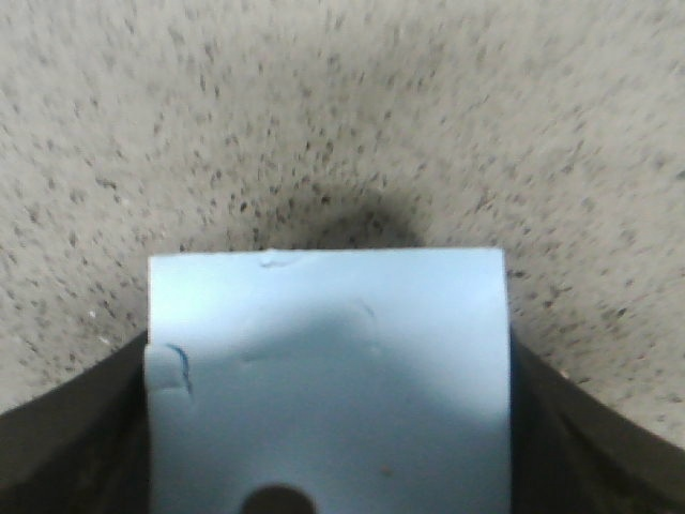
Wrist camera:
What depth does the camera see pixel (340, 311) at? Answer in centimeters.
It's 8.8cm away.

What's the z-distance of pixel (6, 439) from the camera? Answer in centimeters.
About 6.5cm.

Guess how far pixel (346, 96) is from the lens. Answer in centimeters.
About 16.1cm.

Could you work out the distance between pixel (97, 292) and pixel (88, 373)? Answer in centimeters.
About 8.2cm apart.

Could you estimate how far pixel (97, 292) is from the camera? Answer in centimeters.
15.7cm or so.

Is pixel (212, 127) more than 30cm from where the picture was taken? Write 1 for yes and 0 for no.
0

